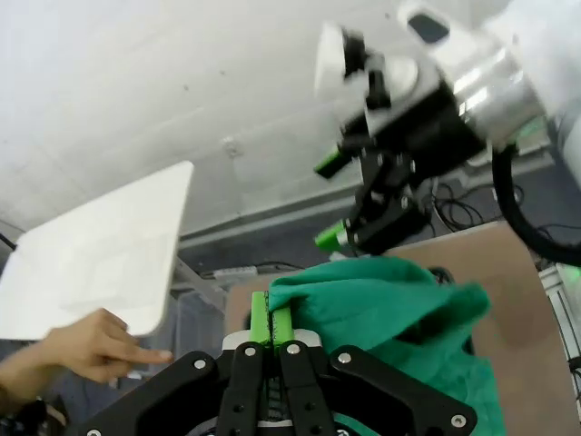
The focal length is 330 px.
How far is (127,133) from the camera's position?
146.9 centimetres

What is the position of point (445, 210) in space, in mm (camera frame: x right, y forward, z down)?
(828, 1620, -45)

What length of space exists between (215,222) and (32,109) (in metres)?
1.299

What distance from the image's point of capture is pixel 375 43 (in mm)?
1186

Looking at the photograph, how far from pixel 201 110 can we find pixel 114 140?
0.511 meters

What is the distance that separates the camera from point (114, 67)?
3.844 feet

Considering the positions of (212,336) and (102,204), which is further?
(212,336)

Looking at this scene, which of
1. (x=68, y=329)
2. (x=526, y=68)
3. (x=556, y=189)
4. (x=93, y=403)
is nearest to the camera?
(x=526, y=68)

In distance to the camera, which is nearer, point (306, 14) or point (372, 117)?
point (372, 117)

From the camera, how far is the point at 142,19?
3.366 ft

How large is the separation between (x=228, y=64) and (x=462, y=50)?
124.2 centimetres

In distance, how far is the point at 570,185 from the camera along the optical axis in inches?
53.85

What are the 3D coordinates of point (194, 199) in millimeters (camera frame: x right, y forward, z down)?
(-558, 1865, -113)

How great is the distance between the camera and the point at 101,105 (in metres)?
1.314

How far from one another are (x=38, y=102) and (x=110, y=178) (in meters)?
0.627

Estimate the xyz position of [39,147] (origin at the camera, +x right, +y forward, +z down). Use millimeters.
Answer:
(-1411, 1435, -400)

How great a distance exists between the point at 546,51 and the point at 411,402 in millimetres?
211

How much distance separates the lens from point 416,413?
0.074 metres

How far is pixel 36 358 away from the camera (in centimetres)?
35.2

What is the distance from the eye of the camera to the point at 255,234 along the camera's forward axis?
1981 millimetres

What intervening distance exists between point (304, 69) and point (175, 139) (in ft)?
2.334

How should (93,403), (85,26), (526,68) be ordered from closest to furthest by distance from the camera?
(526,68)
(85,26)
(93,403)

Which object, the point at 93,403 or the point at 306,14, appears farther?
the point at 93,403
